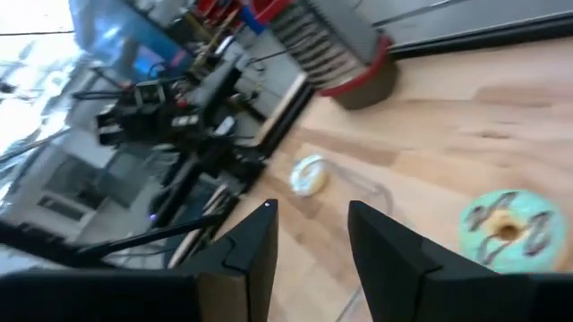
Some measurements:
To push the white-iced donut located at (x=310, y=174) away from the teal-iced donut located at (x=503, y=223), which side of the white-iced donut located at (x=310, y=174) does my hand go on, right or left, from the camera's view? Right.
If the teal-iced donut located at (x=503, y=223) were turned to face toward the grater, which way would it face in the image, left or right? Left.
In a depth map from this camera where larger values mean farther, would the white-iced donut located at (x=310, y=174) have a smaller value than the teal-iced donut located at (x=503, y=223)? No.
